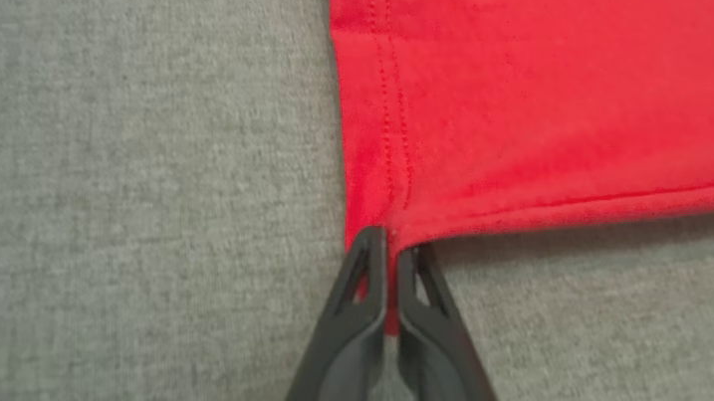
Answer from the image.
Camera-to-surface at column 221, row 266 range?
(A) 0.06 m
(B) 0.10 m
(B) 0.10 m
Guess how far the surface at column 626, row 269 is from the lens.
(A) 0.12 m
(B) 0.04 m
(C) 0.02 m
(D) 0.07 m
(A) 0.12 m
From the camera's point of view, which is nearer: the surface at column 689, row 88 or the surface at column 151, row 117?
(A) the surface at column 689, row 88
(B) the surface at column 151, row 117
(B) the surface at column 151, row 117
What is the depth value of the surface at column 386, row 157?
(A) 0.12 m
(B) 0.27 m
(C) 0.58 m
(A) 0.12 m
